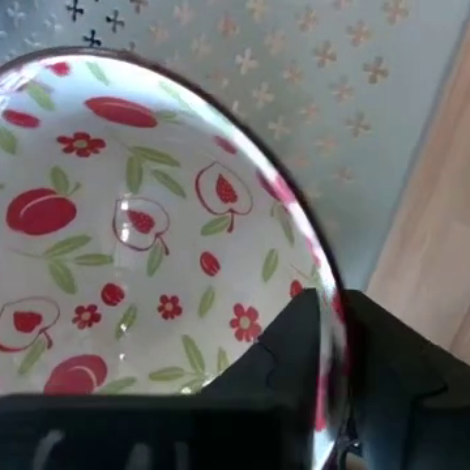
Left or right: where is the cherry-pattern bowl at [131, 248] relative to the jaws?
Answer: left
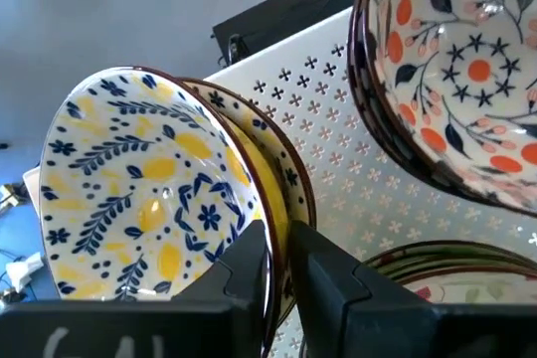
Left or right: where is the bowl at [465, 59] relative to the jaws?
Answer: right
